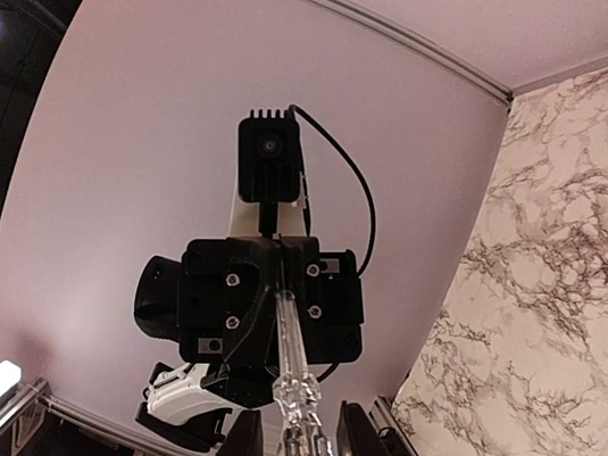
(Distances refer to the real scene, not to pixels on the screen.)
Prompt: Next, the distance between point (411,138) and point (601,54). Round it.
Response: About 0.42 metres.

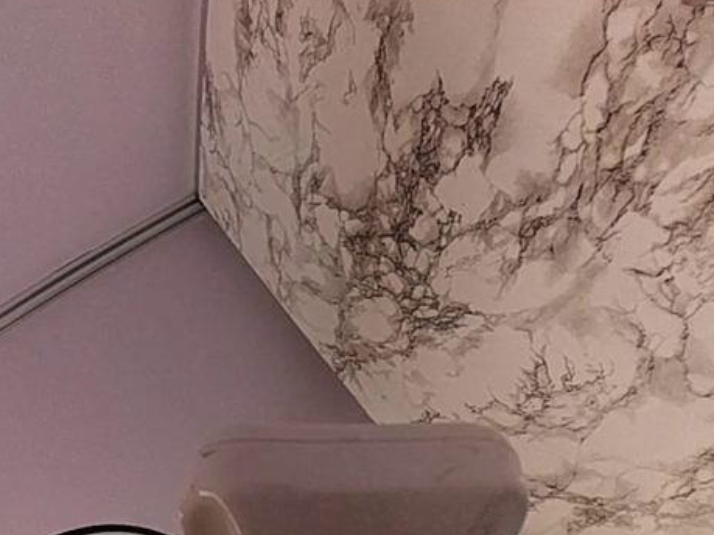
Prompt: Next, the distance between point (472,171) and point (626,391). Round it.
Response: About 0.19 metres.

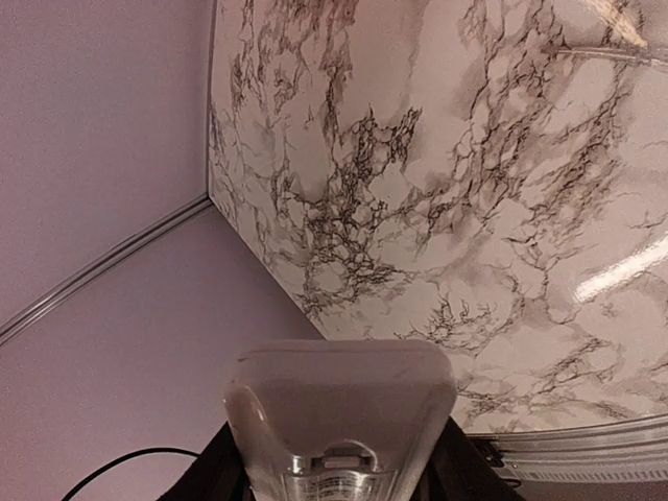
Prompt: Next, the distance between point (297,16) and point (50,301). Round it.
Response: About 0.79 metres.

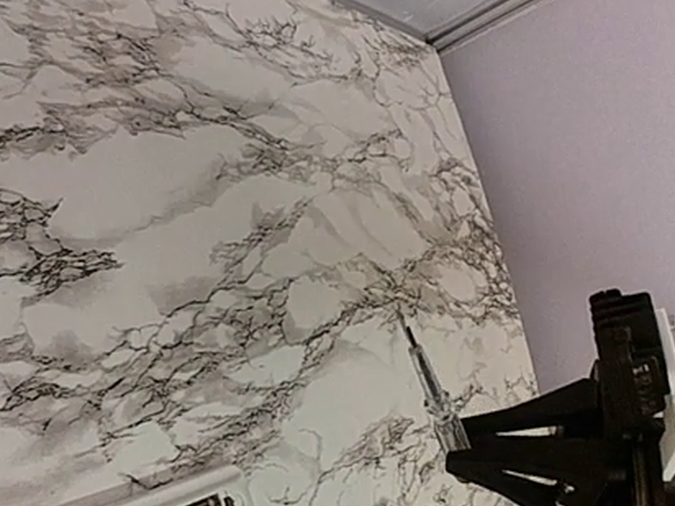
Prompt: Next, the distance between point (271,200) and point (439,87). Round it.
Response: About 0.42 metres.

